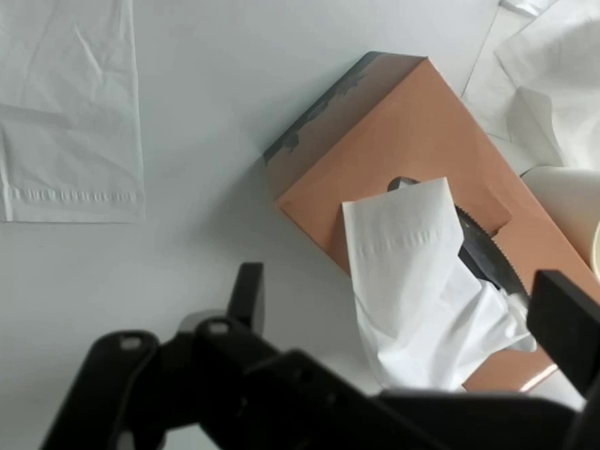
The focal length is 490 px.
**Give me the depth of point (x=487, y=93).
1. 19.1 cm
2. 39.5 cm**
2

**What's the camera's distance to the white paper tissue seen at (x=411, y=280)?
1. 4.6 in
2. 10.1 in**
2

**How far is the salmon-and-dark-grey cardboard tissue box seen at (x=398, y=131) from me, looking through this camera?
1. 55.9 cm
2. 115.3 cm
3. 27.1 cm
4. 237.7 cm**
3

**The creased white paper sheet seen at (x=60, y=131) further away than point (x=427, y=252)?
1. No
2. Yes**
2

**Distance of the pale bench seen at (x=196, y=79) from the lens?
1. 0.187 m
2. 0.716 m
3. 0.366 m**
3

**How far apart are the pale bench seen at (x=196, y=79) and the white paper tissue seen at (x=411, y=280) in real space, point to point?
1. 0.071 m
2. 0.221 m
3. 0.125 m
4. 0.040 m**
2

